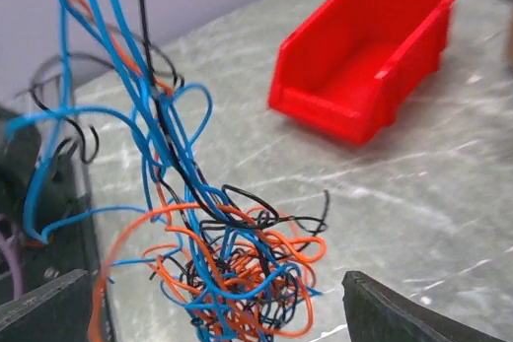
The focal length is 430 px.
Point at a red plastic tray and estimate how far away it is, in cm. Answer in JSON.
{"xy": [361, 51], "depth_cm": 51.4}
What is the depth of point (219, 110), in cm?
53.1
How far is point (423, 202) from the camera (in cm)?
38.5
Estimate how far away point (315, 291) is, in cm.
36.7
